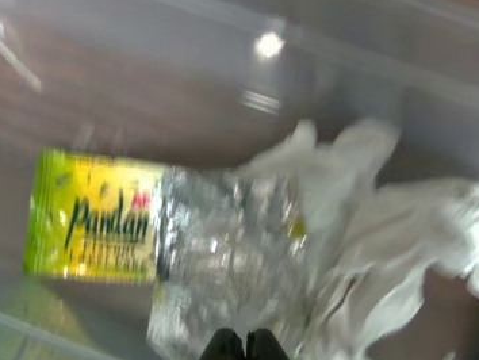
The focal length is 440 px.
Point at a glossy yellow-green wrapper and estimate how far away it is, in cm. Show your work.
Position in the image: (95, 196)
Edge pixels: (89, 279), (103, 156)
Size in pixels = sqrt((103 - 89)**2 + (279 - 156)**2) = 124 px
True size ~ 5.5 cm
Distance from the camera = focal length * true size / size in pixels = 440 * 5.5 / 124 = 19.5 cm
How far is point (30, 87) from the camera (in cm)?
22.2
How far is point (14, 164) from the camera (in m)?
0.216
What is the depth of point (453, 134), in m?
0.216
